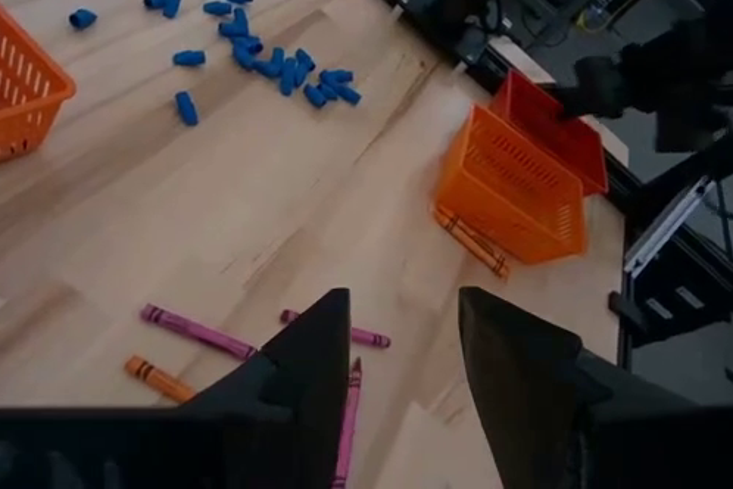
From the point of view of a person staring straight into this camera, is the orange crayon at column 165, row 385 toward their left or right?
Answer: Right.
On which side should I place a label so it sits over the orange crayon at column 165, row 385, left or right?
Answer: Left.
